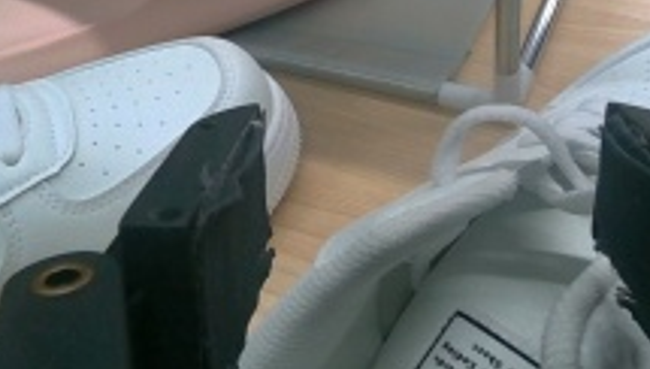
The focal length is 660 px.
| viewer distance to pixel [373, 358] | 171 millimeters. |
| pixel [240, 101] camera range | 237 millimeters. |
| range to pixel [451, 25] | 318 millimeters. |
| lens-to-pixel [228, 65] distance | 244 millimeters. |
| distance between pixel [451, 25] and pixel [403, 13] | 28 millimeters. |
